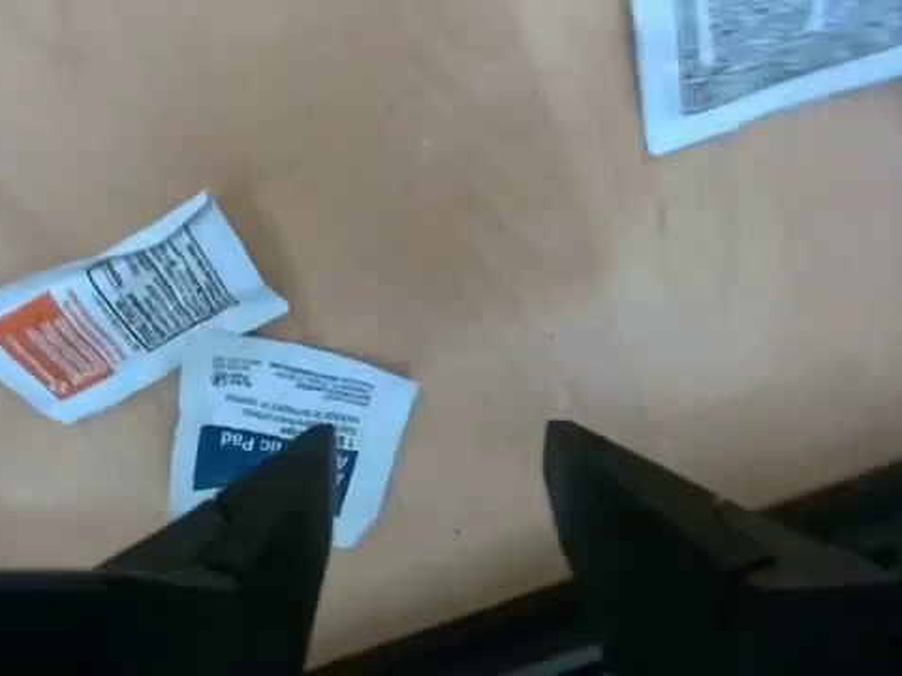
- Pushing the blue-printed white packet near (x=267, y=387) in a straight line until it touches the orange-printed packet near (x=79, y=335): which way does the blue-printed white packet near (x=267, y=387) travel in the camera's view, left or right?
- left
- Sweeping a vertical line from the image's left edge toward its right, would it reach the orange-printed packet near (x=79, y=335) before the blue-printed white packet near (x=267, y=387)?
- yes
